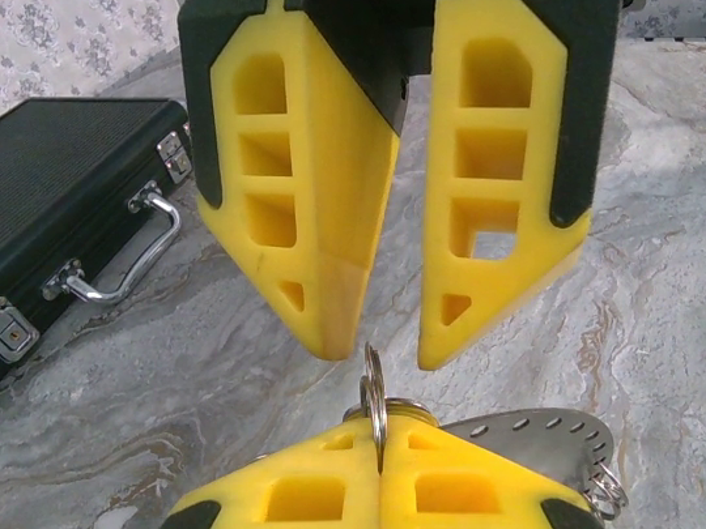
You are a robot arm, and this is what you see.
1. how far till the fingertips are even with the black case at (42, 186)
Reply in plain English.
29.6 cm from the fingertips.
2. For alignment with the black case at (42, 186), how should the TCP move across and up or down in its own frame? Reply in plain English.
You'd move 25.1 cm left and 4.6 cm down.
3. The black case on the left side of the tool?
yes
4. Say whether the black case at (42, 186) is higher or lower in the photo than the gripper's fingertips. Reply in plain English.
In the photo, the black case at (42, 186) appears higher than the gripper's fingertips.
